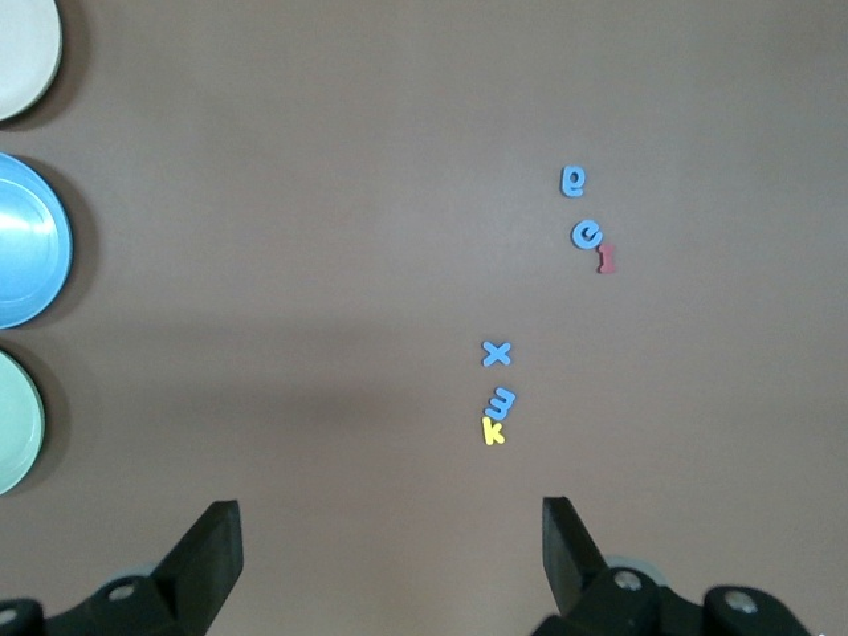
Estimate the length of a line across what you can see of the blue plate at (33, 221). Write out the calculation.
Real size ≈ 15.7 cm
Edge pixels: (35, 174), (35, 316)
Size in the image = 316 - 174 = 142 px
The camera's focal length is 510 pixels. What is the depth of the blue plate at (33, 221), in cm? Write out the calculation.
Distance from the camera = focal length * real size / size in the image = 510 * 15.7 / 142 = 56.4 cm
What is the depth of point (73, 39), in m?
0.56
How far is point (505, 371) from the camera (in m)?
0.60
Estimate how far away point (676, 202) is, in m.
0.57
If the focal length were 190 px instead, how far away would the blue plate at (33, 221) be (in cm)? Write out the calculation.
Distance from the camera = focal length * real size / size in the image = 190 * 15.7 / 142 = 21.0 cm
